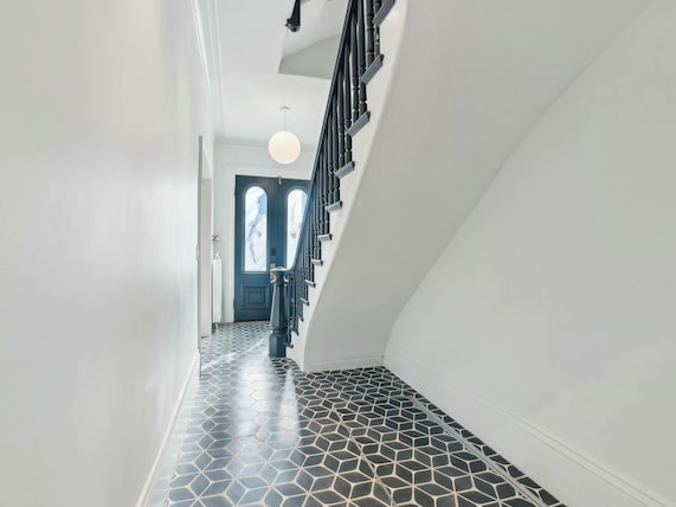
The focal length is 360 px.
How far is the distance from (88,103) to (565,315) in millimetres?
2021

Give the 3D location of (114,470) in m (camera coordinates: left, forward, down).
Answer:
(0.71, 1.13, 0.68)

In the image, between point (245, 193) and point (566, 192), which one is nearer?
point (566, 192)

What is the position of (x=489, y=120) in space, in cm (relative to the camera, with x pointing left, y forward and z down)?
(-74, 179, -65)

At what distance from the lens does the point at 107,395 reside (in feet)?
3.50

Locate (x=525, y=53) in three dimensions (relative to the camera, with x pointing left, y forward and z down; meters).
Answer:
(-0.79, 1.54, -0.84)

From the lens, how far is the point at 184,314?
2.62m

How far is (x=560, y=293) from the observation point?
1760 mm

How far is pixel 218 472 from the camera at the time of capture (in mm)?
1908

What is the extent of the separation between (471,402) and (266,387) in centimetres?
161

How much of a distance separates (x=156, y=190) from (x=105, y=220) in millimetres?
718

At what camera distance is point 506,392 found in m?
2.12

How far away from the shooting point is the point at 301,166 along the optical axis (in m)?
5.96

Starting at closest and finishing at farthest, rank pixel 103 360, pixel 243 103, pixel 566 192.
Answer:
1. pixel 103 360
2. pixel 566 192
3. pixel 243 103

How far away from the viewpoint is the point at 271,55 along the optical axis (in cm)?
332

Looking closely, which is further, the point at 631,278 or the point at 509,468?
the point at 509,468

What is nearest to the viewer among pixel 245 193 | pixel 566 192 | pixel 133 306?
pixel 133 306

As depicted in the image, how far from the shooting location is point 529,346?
197 cm

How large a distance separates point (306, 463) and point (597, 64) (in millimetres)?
2354

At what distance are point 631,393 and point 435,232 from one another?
1.29 meters

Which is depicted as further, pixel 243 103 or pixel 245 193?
pixel 245 193

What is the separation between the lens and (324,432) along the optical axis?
232 cm

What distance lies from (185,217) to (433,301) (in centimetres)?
196
